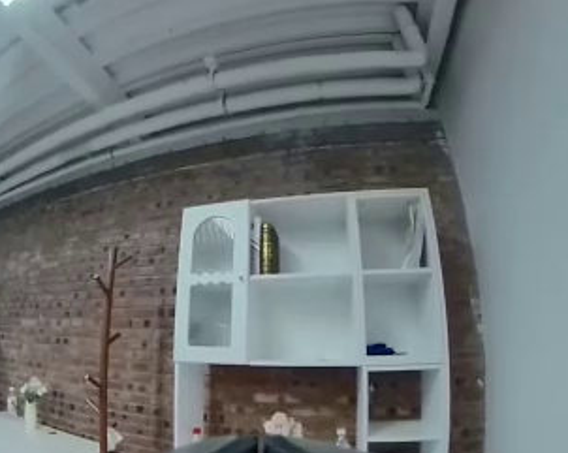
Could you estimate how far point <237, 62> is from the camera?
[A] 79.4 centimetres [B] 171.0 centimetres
B
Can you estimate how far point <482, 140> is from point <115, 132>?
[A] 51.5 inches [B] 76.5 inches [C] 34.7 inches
B
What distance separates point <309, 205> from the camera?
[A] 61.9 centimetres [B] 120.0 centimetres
B
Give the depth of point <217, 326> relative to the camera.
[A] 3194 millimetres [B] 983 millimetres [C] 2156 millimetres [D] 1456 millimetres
B
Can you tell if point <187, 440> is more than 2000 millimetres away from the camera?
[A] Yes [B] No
B
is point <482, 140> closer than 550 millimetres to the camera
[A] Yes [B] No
B
